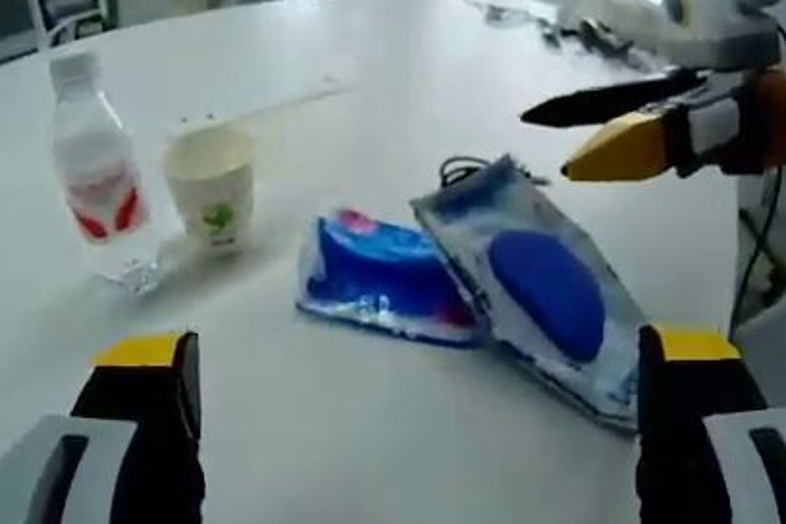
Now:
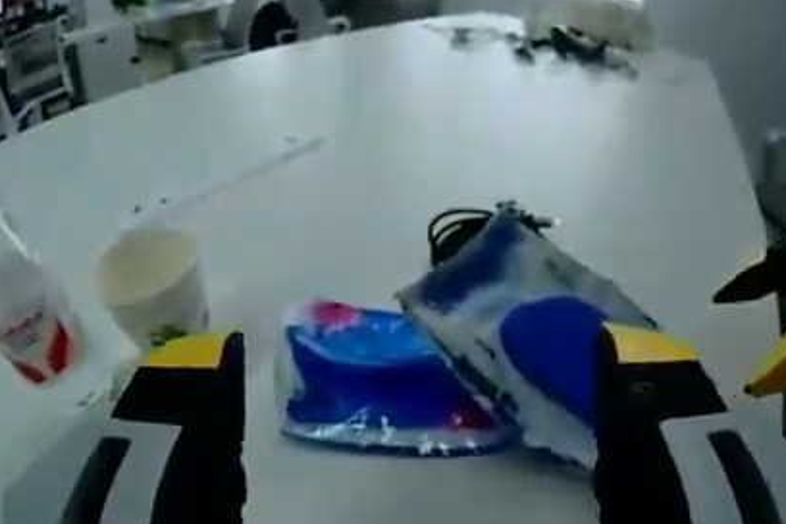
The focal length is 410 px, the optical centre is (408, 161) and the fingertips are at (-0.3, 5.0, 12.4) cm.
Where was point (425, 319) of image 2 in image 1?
[431, 223]
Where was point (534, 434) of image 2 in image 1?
[501, 329]
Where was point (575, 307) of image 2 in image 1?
[552, 245]
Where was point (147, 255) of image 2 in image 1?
[213, 144]
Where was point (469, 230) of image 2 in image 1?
[474, 175]
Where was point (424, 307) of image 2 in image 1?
[431, 214]
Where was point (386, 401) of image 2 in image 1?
[388, 289]
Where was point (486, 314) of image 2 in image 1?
[479, 231]
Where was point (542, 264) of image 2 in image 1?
[530, 205]
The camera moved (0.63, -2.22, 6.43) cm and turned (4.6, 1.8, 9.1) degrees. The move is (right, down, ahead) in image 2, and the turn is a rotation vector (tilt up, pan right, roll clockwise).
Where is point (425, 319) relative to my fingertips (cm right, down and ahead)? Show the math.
In image 1: (431, 223)
Lens distortion: too large to triangulate
Estimated depth ≈ 20.3 cm
Right of the camera ≈ 0.9 cm
Down from the camera ≈ 8.2 cm
From the fingertips = (right, down, depth) - fingertips = (0.9, 8.2, 20.3) - (-0.3, 5.0, 12.4) = (1.2, 3.2, 7.9) cm
Between the fingers? no
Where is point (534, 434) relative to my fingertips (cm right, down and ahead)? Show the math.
In image 1: (501, 329)
Lens distortion: too large to triangulate
Estimated depth ≈ 16.2 cm
Right of the camera ≈ 6.2 cm
Down from the camera ≈ 13.4 cm
From the fingertips = (right, down, depth) - fingertips = (6.2, 13.4, 16.2) - (-0.3, 5.0, 12.4) = (6.5, 8.4, 3.8) cm
Between the fingers? no
